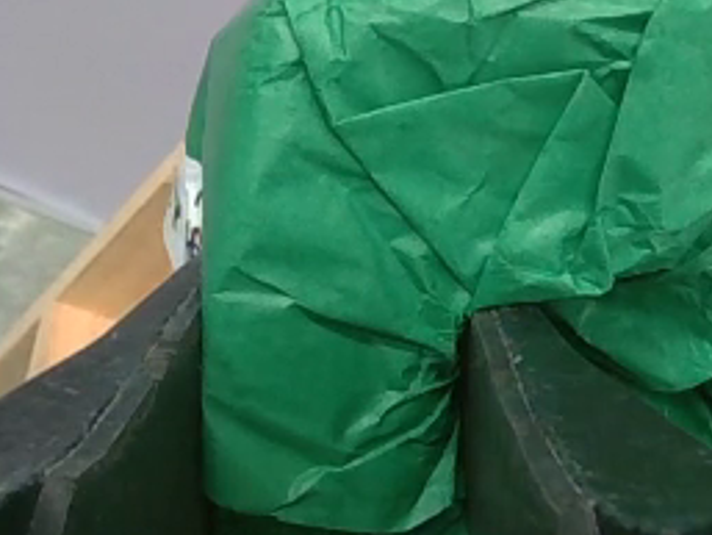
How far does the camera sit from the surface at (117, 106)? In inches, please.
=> around 26.8 inches
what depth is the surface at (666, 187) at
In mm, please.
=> around 110 millimeters
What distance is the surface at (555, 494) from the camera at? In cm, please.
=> around 7.1 centimeters
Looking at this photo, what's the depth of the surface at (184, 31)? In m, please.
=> around 0.629 meters
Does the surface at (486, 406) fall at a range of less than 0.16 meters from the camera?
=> yes
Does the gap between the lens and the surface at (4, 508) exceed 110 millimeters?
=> no
